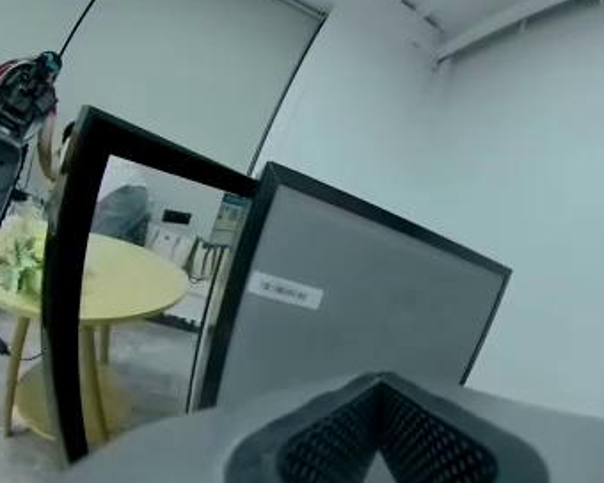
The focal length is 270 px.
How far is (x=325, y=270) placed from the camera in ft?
1.010

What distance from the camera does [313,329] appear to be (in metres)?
0.314

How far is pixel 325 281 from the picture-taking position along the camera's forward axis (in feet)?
1.015

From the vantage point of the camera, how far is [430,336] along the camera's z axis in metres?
0.352

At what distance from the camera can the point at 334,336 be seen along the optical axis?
320mm

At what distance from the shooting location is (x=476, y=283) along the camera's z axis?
1.177 ft

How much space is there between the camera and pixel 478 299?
14.31 inches

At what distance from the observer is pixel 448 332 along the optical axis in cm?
35.8
